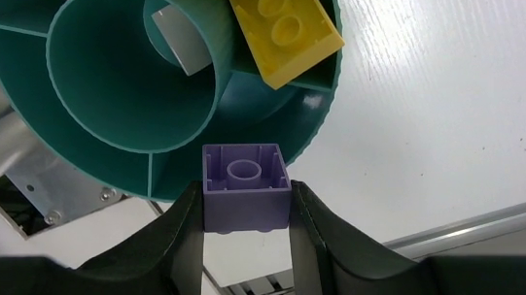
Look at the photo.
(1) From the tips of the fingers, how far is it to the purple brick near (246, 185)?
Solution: 0.4 inches
